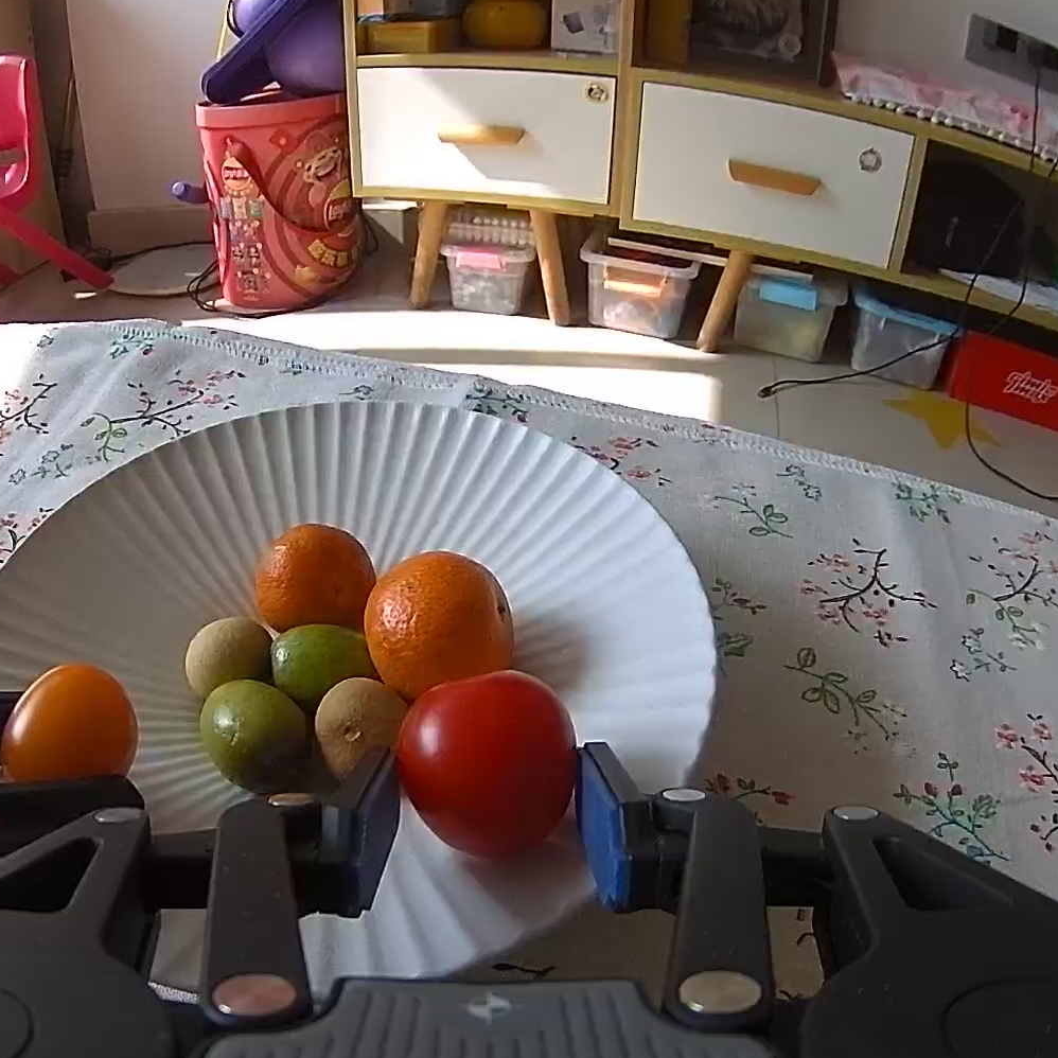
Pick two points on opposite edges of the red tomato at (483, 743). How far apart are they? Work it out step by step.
Physical span ≈ 3.4 cm
Opposite edges: (467, 676), (512, 856)
Span in pixels = sqrt((512 - 467)^2 + (856 - 676)^2) = 186 px
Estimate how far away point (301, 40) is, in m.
0.953
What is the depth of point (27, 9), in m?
1.151
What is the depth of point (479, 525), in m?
0.260
